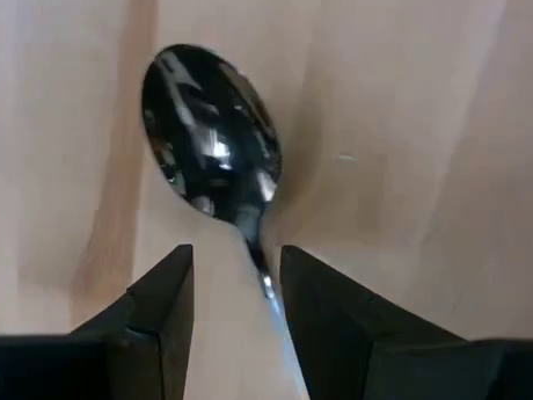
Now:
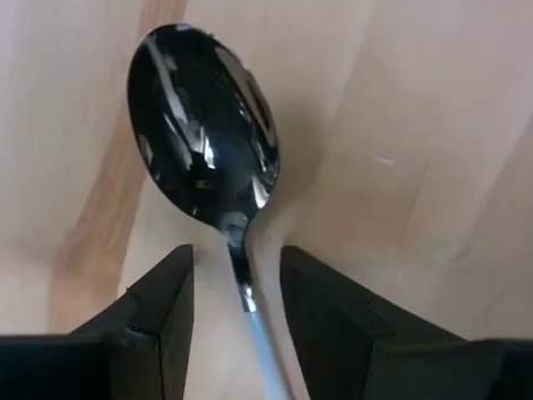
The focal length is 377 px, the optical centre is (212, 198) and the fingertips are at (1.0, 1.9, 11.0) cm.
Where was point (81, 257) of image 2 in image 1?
[94, 278]
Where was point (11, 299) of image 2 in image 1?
[38, 322]
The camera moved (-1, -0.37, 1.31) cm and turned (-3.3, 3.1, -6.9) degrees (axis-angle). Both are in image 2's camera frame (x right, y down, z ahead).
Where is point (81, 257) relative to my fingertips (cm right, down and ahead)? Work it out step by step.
In image 1: (94, 278)
Lens distortion: small
With the camera's turn undone = (94, 278) rotated by (3.3, -3.1, 6.9) degrees = (65, 241)
Parallax in x = 65 - 81 = -16 px
Pixels from centre = 65 - 212 = -147 px
Depth = (focal length * move right - pixels from centre * move ahead) / parallax = (377 * (-1) - (-147) * 1.31) / (-16) = (-377 - (-192.57)) / (-16) = -184.43 / (-16) = 11.5 cm
Right of the camera = (x - centre x) * depth / focal length = (81 - 212) * 11.5 / 377 = -4.0 cm
Down from the camera = (y - centre y) * depth / focal length = (257 - 198) * 11.5 / 377 = 1.8 cm
From the fingertips = (right, down, depth) - fingertips = (-4.0, 1.8, 11.5) - (1.0, 1.9, 11.0) = (-5.0, -0.1, 0.5) cm
Between the fingers? no
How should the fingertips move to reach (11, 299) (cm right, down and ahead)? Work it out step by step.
In image 1: (38, 322)
Lens distortion: small
With the camera's turn undone = (38, 322) rotated by (3.3, -3.1, 6.9) degrees = (3, 278)
Parallax in y = 278 - 299 = -21 px
Pixels from centre = 278 - 198 = 80 px
Depth = (focal length * move down - pixels from centre * move ahead) / parallax = (377 * (-0.37) - 80 * 1.31) / (-21) = (-139.49 - 104.8) / (-21) = -244.29 / (-21) = 11.6 cm
Right of the camera = (x - centre x) * depth / focal length = (11 - 212) * 11.6 / 377 = -6.2 cm
Down from the camera = (y - centre y) * depth / focal length = (299 - 198) * 11.6 / 377 = 3.1 cm
From the fingertips = (right, down, depth) - fingertips = (-6.2, 3.1, 11.6) - (1.0, 1.9, 11.0) = (-7.2, 1.2, 0.6) cm
Between the fingers? no
